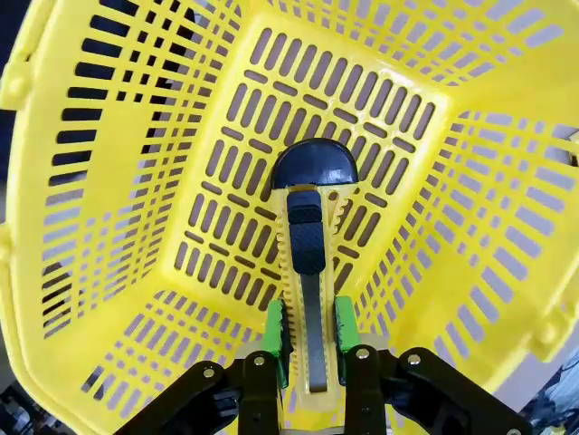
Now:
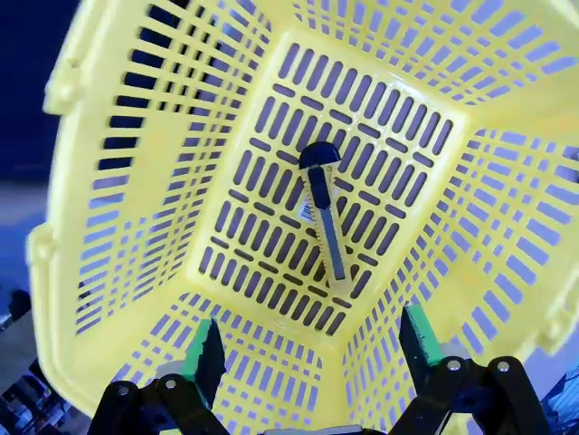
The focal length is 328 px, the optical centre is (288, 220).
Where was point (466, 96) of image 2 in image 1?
[447, 76]
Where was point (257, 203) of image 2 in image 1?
[231, 195]
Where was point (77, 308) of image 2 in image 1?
[43, 311]
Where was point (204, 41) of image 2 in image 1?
[165, 28]
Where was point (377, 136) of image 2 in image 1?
[354, 121]
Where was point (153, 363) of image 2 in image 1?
[125, 366]
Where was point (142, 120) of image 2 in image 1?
[100, 111]
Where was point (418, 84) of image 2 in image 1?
[396, 65]
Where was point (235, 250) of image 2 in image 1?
[210, 245]
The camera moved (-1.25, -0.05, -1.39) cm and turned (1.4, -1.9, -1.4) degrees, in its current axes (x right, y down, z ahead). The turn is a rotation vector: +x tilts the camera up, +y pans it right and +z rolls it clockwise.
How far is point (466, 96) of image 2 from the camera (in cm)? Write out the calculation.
Same point in image 1: (447, 76)
Lens distortion: too large to triangulate
Depth by eye ≈ 22.0 cm
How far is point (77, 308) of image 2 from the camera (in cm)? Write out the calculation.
Same point in image 1: (43, 311)
Lens distortion: too large to triangulate
Depth by eye ≈ 18.5 cm
